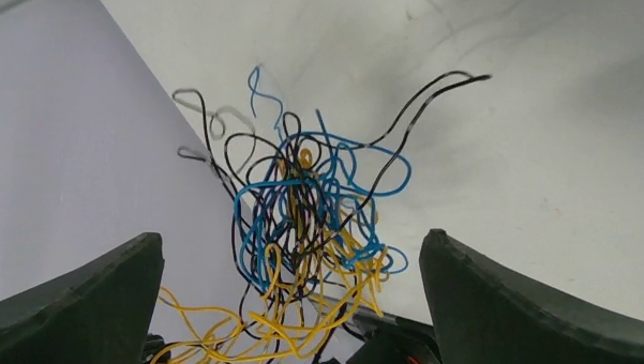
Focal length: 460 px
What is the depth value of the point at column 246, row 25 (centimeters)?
I'd estimate 37.1 cm.

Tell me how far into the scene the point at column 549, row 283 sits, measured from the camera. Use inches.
Depth: 10.7 in.

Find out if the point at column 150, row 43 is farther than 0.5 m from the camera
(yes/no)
yes

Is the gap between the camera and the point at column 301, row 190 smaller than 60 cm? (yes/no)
yes

